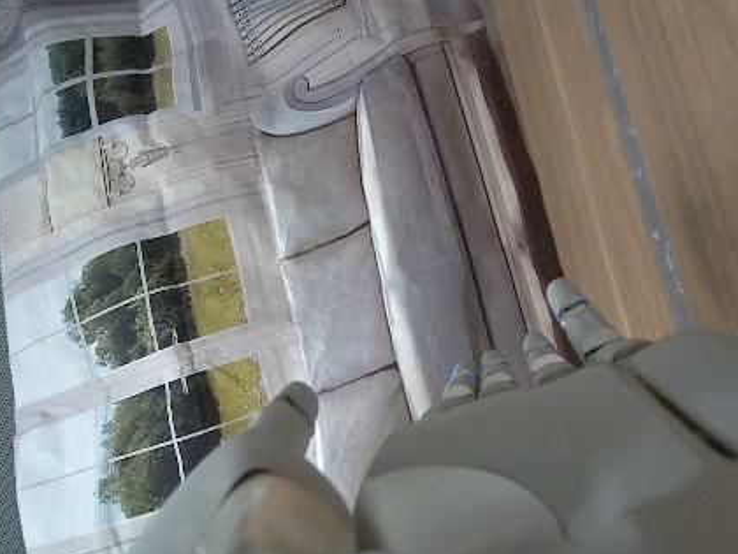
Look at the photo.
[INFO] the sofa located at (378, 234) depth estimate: 21.3 inches
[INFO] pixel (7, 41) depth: 32.0 inches
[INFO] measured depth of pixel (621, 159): 9.8 inches
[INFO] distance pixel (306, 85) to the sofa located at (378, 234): 10.3 inches
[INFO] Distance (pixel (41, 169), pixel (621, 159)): 32.4 inches
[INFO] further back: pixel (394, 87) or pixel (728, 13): pixel (394, 87)
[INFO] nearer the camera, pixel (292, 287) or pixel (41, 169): pixel (292, 287)
